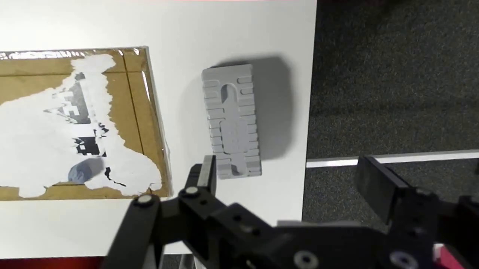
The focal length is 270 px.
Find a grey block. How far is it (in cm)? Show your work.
Pixel: (234, 123)
Endpoints: (226, 67), (236, 177)
Apparent span = sqrt((236 - 226)**2 + (177 - 67)**2) = 110 px
True span ~ 12.3 cm
Distance from the camera = focal length * true span / apparent span = 270 * 12.3 / 110 = 30.2 cm
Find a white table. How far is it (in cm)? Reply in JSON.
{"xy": [243, 30], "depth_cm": 29.4}
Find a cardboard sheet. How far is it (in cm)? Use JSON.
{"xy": [123, 101], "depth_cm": 32.7}
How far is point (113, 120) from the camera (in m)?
0.338
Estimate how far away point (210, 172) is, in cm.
13.4
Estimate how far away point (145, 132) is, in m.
0.345
